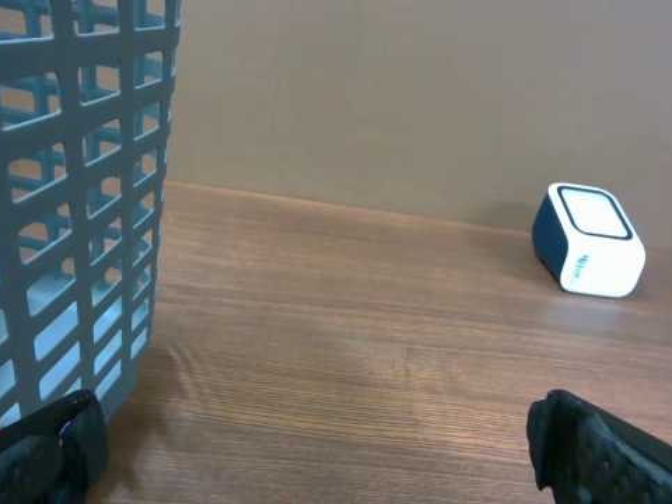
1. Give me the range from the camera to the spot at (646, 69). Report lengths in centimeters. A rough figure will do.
54 cm
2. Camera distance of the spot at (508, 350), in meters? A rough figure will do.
0.41 m
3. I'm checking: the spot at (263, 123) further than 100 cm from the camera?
no
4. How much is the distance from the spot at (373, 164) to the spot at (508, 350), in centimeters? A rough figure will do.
30 cm
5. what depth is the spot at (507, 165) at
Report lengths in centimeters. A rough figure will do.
60 cm
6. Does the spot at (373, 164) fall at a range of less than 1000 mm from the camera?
yes
